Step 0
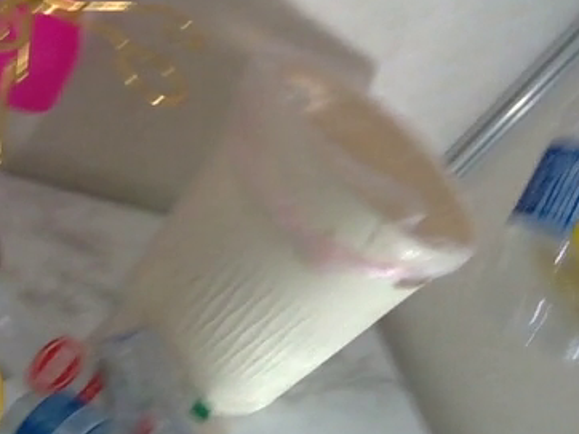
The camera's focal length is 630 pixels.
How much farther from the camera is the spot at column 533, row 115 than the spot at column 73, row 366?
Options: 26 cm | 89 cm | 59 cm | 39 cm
39 cm

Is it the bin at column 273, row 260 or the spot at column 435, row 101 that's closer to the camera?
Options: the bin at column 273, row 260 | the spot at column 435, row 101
the bin at column 273, row 260

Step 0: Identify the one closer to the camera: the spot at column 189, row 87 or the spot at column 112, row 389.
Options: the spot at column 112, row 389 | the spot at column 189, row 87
the spot at column 112, row 389

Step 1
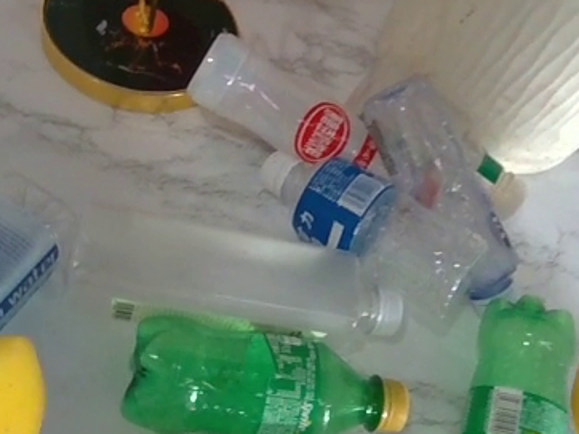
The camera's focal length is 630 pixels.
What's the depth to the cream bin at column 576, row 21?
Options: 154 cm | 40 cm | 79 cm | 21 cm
40 cm

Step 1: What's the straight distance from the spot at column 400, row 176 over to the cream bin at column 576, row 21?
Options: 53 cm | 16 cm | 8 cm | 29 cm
16 cm

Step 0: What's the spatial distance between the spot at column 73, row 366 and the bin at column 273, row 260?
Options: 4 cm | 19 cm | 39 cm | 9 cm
19 cm

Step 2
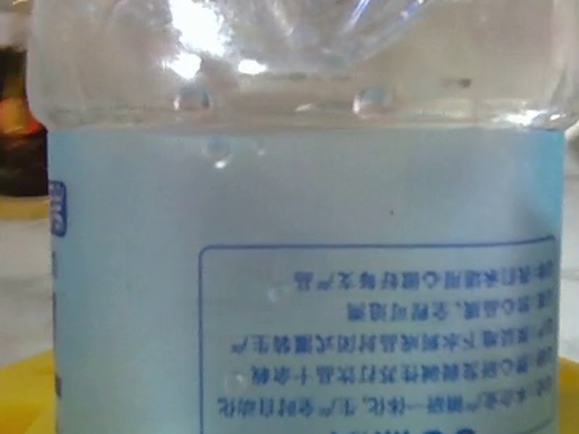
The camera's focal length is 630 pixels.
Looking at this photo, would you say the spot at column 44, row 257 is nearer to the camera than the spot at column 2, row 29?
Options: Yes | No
Yes

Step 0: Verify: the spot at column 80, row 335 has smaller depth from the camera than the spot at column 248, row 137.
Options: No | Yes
No

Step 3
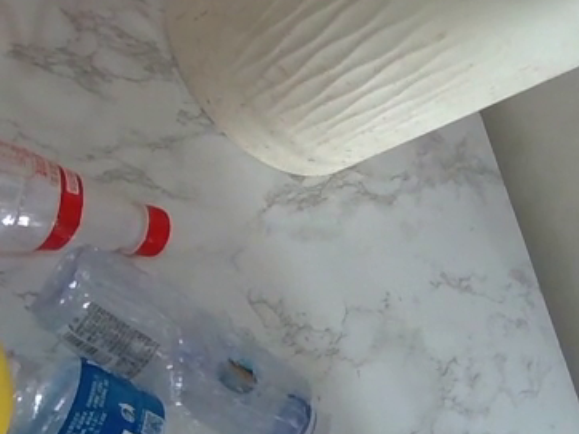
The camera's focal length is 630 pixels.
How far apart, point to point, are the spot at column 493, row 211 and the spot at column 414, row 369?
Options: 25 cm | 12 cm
25 cm

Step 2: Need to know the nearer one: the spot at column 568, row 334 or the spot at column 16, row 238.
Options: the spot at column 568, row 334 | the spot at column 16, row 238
the spot at column 16, row 238

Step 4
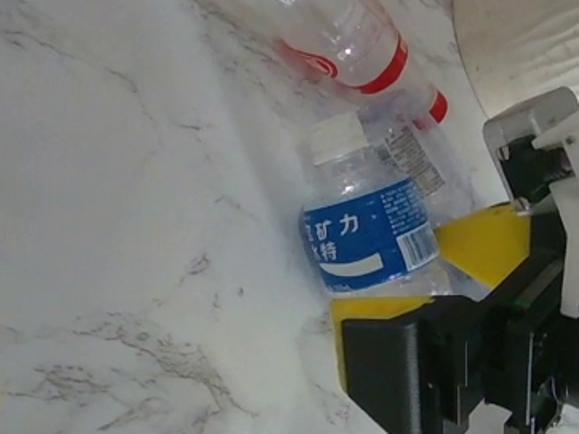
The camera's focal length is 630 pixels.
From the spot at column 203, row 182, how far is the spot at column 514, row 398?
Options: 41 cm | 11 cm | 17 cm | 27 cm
17 cm

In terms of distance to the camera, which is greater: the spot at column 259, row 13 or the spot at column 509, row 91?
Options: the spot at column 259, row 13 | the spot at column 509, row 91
the spot at column 509, row 91

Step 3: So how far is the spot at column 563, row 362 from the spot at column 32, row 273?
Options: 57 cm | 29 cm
57 cm

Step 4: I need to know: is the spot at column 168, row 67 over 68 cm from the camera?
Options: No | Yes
No

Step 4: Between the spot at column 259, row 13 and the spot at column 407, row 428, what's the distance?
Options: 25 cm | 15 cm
25 cm

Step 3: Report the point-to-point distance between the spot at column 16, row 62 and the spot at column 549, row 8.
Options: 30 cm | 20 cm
30 cm

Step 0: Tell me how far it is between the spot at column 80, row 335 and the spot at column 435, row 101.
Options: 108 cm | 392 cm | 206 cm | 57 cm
57 cm

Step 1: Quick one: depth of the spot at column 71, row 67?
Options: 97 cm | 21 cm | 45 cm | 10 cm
45 cm

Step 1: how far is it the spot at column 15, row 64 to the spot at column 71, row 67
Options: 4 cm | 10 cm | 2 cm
4 cm

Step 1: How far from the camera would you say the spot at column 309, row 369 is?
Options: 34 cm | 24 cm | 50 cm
34 cm

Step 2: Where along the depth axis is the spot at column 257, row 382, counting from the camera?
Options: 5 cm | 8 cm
5 cm

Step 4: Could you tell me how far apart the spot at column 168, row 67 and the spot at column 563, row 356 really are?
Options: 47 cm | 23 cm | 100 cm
23 cm

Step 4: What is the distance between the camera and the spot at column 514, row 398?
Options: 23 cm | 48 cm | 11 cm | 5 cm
23 cm

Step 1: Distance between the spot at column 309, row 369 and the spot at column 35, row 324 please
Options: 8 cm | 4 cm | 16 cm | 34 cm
16 cm

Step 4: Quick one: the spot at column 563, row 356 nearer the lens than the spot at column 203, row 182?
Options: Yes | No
Yes

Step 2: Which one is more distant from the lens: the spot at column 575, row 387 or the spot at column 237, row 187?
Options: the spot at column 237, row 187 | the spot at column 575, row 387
the spot at column 575, row 387

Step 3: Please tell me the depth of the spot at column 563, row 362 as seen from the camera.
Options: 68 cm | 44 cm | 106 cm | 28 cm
68 cm

